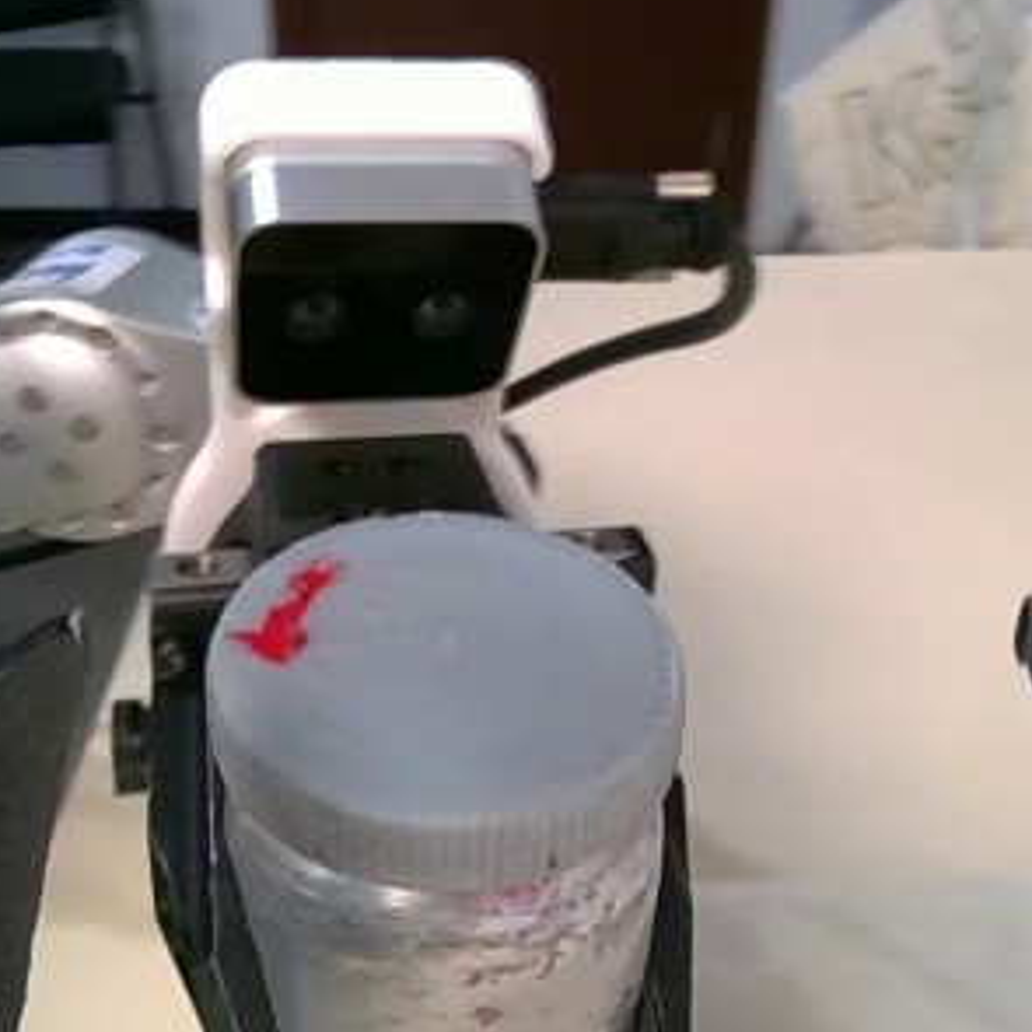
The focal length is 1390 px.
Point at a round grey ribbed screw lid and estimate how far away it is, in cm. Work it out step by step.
Location: (449, 690)
Edges: (211, 703), (683, 703)
Size in pixels = 683 - 211 = 472 px
Real size ~ 4.4 cm
Depth = focal length * real size / size in pixels = 1390 * 4.4 / 472 = 13.0 cm
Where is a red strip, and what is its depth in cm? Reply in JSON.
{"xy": [278, 638], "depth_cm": 13.5}
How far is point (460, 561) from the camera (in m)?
0.145
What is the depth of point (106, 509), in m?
0.287
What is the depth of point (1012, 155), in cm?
124.6
